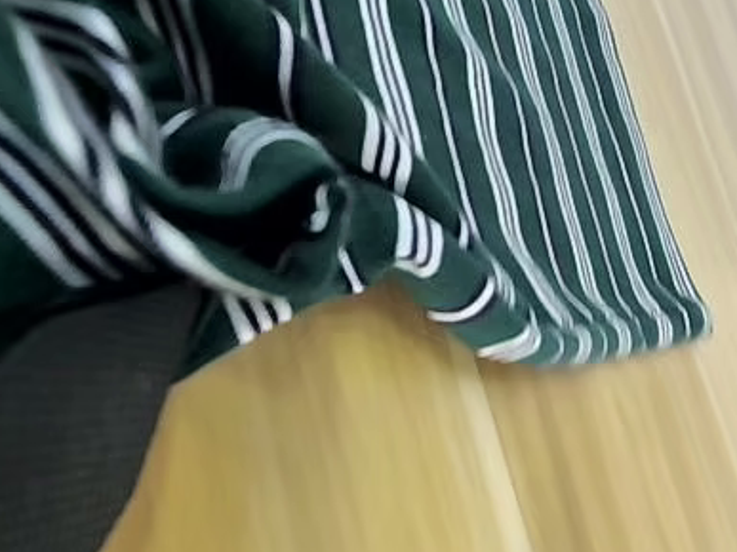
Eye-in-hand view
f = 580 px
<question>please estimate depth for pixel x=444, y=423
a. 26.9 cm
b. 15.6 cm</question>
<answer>b.</answer>
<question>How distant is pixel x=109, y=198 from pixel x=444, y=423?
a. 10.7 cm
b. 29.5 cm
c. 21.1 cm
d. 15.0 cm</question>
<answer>a.</answer>
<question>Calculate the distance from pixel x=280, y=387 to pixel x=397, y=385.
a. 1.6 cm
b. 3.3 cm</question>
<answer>b.</answer>
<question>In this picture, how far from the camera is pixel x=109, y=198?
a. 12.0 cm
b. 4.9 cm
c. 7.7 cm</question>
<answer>c.</answer>
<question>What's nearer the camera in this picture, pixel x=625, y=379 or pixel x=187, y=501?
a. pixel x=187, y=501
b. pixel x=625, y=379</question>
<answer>a.</answer>
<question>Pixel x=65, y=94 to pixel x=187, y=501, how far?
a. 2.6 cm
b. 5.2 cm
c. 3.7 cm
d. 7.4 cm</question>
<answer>d.</answer>
